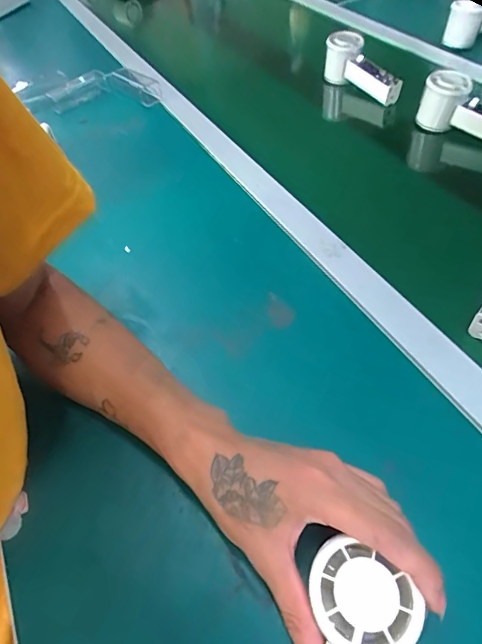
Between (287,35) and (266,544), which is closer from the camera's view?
(266,544)

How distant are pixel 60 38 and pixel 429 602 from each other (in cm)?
154.8

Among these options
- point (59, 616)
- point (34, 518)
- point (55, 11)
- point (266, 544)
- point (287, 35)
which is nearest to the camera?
point (266, 544)

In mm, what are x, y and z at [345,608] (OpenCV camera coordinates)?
(53, 146, 215)

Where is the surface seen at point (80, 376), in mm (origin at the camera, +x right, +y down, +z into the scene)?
(-124, 42, 325)

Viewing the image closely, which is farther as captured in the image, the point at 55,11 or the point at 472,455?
the point at 55,11

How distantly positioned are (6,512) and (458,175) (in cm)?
67.3

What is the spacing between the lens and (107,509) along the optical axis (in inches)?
12.30

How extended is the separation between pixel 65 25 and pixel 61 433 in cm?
136.4

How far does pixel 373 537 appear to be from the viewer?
21.6cm

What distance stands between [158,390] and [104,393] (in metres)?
0.044

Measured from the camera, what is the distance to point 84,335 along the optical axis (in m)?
0.331

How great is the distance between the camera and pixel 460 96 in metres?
0.556

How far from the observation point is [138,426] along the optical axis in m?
0.301

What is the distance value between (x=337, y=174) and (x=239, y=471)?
0.822 metres

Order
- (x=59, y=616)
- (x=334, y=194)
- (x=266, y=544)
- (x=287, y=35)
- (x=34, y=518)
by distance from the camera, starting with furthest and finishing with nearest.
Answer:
(x=287, y=35) > (x=334, y=194) > (x=34, y=518) > (x=59, y=616) > (x=266, y=544)

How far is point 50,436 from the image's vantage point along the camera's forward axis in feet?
1.112

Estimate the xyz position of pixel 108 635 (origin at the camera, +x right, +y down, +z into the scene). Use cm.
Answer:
(-8.4, 19.9, 26.8)

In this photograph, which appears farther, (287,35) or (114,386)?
(287,35)

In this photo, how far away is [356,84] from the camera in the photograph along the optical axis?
0.720 m

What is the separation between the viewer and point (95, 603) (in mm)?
280

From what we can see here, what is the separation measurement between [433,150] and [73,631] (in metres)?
0.689

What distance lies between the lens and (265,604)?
265mm
